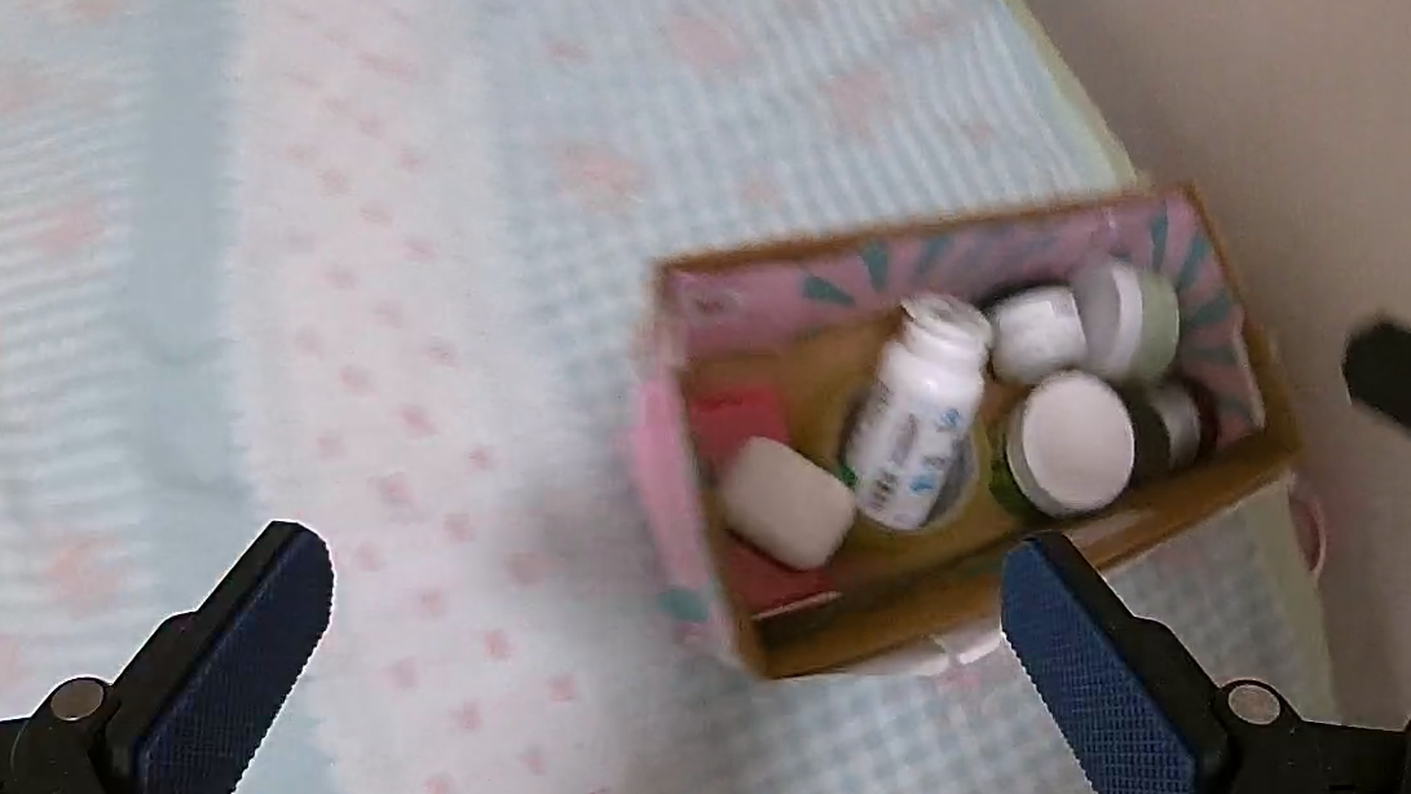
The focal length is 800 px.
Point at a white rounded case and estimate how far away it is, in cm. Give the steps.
Position in the image: (788, 507)
Edges: (724, 465), (841, 543)
Size in pixels = sqrt((841 - 724)^2 + (543 - 465)^2) = 141 px
Physical size ≈ 6.0 cm
Depth = focal length * physical size / size in pixels = 800 * 6.0 / 141 = 34.0 cm
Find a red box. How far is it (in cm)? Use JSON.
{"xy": [743, 414], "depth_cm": 34.8}
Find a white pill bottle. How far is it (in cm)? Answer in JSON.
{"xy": [915, 426], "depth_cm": 32.5}
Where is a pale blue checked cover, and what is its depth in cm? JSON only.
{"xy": [281, 291], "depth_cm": 39.3}
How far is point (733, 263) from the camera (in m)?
0.326
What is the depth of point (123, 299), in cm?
37.7
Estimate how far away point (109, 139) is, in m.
0.416
